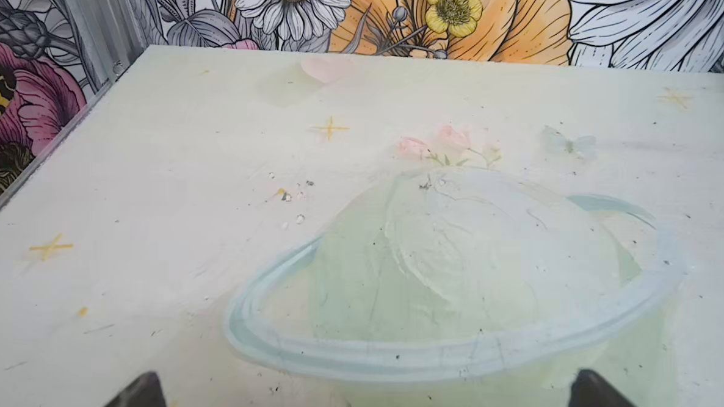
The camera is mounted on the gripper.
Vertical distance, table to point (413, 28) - 1.7 cm
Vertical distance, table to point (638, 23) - 3.8 cm
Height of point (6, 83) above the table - 1.8 cm
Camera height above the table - 20.1 cm
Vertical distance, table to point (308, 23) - 1.5 cm
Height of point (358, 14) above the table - 2.8 cm
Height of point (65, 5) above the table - 4.1 cm
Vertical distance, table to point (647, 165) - 0.0 cm
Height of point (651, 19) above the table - 4.3 cm
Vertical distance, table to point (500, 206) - 0.0 cm
